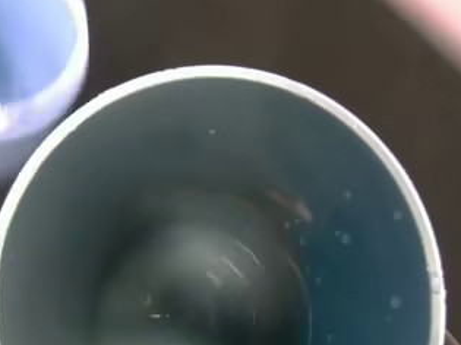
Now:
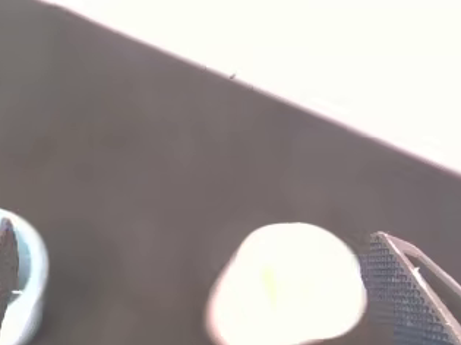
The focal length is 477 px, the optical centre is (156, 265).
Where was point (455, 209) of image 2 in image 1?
out of view
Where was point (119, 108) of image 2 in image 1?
[381, 110]
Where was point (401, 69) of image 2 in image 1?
out of view
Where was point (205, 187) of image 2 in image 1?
[457, 244]
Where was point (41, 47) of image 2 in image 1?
out of view
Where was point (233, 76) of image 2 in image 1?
out of view
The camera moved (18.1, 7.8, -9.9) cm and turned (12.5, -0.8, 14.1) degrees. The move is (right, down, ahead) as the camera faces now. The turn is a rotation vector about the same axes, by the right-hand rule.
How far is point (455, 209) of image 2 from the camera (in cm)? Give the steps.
Same point in image 1: out of view, so can't triangulate
Estimated depth ≈ 52.5 cm
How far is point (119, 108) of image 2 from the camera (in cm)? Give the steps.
Same point in image 1: (381, 110)
Lens distortion: small
Corrected for the turn = (381, 110) rotated by (-12.5, 0.8, -14.1) degrees = (346, 170)
Disparity in x = 346 - 119 = 227 px
Pixels from centre = 346 - 156 = 190 px
Depth = (focal length * move right - pixels from centre * move ahead) / disparity = (477 * 18.1 - 190 * (-9.9)) / 227 = (8633.7 - (-1881)) / 227 = 10514.7 / 227 = 46.3 cm
